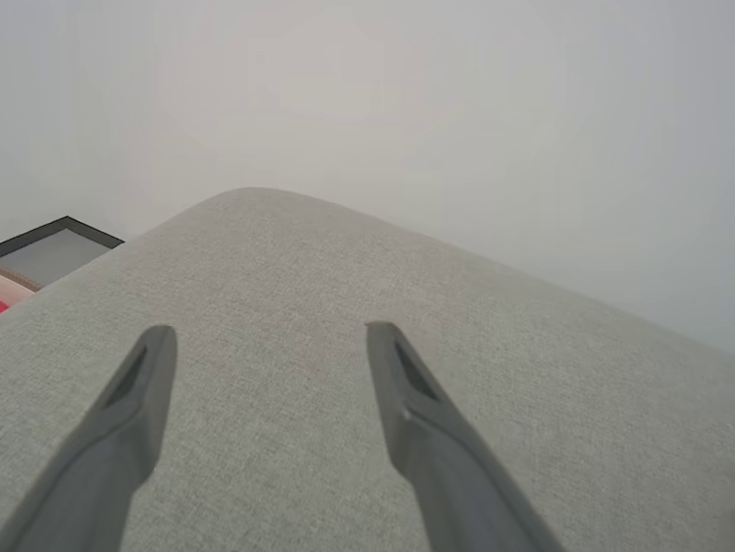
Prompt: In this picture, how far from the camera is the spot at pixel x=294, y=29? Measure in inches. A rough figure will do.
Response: 23 inches

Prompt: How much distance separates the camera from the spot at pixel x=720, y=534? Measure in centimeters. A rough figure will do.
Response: 26 centimeters

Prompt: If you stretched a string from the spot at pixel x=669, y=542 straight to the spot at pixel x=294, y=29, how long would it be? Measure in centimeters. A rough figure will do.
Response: 60 centimeters

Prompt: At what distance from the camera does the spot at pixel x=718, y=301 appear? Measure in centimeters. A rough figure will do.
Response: 57 centimeters

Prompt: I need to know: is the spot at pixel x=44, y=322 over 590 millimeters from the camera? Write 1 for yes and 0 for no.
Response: 0

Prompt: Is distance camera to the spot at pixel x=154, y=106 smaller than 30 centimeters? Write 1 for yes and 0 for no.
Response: 0

